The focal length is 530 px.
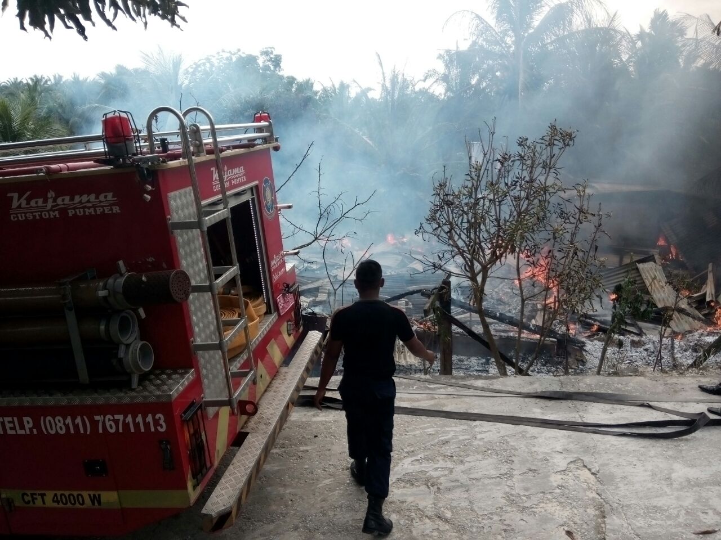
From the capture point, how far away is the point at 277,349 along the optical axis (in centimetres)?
456

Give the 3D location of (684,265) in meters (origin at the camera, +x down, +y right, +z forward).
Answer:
(-0.16, 10.93, 17.98)

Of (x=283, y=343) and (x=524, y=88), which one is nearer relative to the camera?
(x=283, y=343)

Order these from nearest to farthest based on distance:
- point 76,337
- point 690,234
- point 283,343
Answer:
point 76,337
point 283,343
point 690,234

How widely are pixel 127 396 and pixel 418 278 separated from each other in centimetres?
1577

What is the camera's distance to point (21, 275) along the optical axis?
9.43 feet

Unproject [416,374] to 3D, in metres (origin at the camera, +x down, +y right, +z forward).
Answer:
(1.89, 1.02, 9.66)

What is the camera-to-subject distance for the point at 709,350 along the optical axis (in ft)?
25.2

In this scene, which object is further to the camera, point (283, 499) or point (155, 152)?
point (283, 499)

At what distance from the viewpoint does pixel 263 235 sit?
4465 millimetres

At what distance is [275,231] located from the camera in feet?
15.6

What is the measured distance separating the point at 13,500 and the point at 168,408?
1.17 meters

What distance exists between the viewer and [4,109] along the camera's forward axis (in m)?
11.7

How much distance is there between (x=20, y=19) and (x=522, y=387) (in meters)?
5.49

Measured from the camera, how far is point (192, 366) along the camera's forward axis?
2.97m

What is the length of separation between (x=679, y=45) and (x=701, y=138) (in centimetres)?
461

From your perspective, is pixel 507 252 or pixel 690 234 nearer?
pixel 507 252

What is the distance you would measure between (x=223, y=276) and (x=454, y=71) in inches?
1138

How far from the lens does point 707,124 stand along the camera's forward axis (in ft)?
81.0

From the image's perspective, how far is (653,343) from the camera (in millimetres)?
11672

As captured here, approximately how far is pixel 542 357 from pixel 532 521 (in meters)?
8.15

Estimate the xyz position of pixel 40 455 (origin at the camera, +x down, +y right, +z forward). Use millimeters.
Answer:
(1016, -1754, 2920)

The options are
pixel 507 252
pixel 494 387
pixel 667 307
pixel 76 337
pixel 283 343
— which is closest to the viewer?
pixel 76 337
